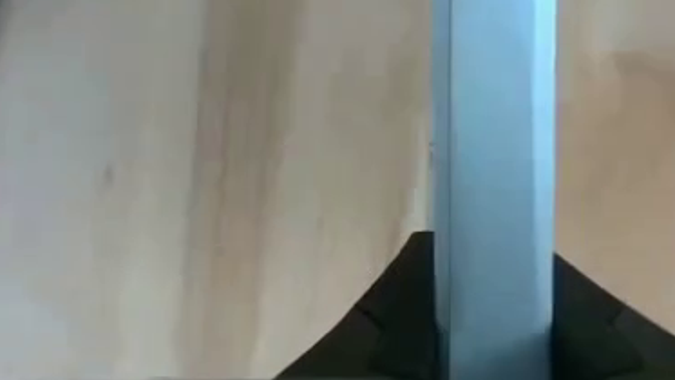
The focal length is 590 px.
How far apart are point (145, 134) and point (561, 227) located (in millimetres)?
133

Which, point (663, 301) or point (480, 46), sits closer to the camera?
point (480, 46)

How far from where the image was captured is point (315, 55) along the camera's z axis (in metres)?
0.181

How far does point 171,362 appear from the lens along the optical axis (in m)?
0.201

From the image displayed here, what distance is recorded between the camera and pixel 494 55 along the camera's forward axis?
67 millimetres

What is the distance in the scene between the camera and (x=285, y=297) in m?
0.193

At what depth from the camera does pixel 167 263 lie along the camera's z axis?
0.196 meters

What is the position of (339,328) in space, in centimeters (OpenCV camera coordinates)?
(0.0, 1.6, 7.1)

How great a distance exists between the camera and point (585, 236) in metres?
0.178

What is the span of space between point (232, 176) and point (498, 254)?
0.434 ft

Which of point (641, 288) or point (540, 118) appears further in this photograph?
point (641, 288)

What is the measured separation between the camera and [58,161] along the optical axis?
0.643 feet

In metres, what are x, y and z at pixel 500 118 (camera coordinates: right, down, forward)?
(0.019, -0.008, 0.067)

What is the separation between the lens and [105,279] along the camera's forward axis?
0.655 feet

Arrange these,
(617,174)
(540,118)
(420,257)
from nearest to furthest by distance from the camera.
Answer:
(540,118), (420,257), (617,174)

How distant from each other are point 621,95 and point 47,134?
178mm

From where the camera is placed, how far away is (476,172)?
2.69 inches

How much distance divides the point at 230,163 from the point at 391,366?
136 mm

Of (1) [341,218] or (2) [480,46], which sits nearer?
(2) [480,46]

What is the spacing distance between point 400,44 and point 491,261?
12.1 cm

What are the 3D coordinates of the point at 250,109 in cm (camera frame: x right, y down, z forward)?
(-2.6, -2.5, 18.6)

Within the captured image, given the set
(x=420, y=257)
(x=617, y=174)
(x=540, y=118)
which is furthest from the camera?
(x=617, y=174)
